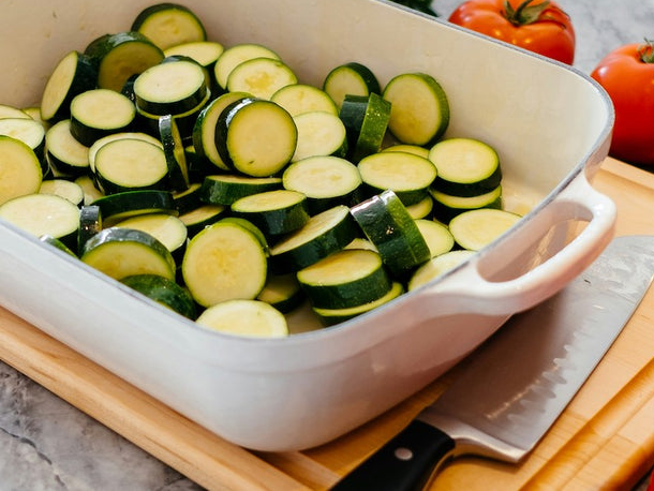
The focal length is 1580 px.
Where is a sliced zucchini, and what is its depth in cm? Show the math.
Position in the image: (128, 254)
Opposite edges: (84, 247), (174, 262)
Apparent size = √((174 − 84)² + (262 − 247)²) = 91 px
True size ≈ 4.5 cm
Distance = focal length × true size / apparent size = 1580 × 4.5 / 91 = 78.1 cm
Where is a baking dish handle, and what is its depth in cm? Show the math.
Position in the image: (541, 274)
Opposite edges: (432, 313), (614, 206)
Apparent size = √((614 − 432)² + (313 − 206)²) = 211 px
True size ≈ 9.7 cm
Distance = focal length × true size / apparent size = 1580 × 9.7 / 211 = 72.6 cm
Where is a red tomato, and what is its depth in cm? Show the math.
Position in the image: (520, 21)
Opposite edges: (461, 4), (575, 38)
Apparent size = √((575 − 461)² + (38 − 4)²) = 119 px
True size ≈ 7.9 cm
Distance = focal length × true size / apparent size = 1580 × 7.9 / 119 = 104.9 cm
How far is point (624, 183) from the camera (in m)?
0.938
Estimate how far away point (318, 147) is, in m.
0.892
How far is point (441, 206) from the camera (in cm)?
87.3
